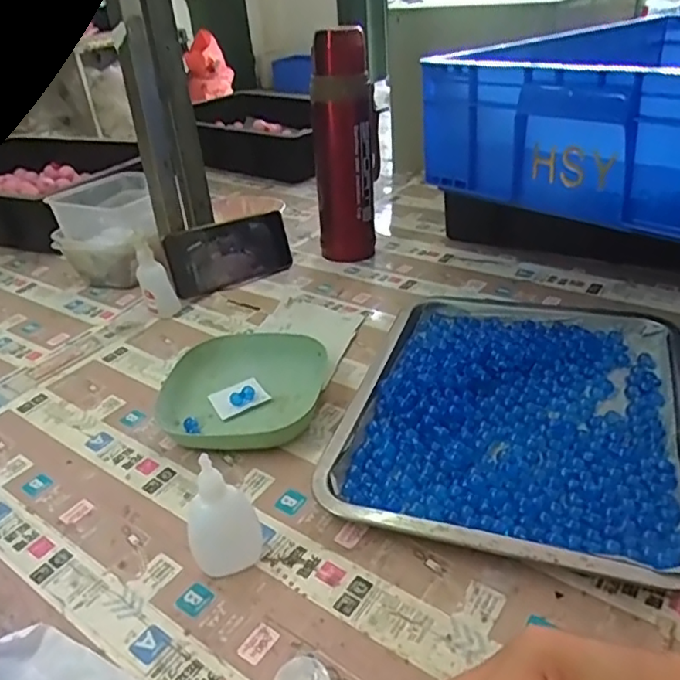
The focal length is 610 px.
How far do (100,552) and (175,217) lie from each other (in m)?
0.409

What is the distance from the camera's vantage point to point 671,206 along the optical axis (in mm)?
554

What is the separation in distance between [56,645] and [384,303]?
44.8cm

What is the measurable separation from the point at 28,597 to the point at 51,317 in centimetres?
40.6

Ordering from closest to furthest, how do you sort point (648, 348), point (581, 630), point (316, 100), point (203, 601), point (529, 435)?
1. point (581, 630)
2. point (203, 601)
3. point (529, 435)
4. point (648, 348)
5. point (316, 100)

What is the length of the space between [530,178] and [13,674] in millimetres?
615

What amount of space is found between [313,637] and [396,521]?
88mm

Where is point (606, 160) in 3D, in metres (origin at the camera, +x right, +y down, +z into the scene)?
(0.253, -0.171, 0.579)

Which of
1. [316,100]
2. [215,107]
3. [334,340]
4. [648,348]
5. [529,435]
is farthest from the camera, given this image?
[215,107]

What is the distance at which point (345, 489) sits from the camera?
0.443 metres

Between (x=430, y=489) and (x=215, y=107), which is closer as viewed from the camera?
(x=430, y=489)

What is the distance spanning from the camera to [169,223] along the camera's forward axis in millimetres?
701

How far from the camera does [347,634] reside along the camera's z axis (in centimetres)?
36.5

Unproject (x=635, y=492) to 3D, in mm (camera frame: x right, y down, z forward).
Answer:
(202, 104, 417)

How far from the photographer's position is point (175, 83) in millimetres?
659

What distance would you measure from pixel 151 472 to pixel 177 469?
0.020 meters

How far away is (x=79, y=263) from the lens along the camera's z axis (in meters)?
0.761

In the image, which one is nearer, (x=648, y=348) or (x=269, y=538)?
(x=269, y=538)

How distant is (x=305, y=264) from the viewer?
0.803m

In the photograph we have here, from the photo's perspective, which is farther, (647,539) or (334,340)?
(334,340)

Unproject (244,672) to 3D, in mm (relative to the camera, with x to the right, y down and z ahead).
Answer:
(-55, 191, 350)

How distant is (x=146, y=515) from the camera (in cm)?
45.7

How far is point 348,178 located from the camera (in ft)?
2.498
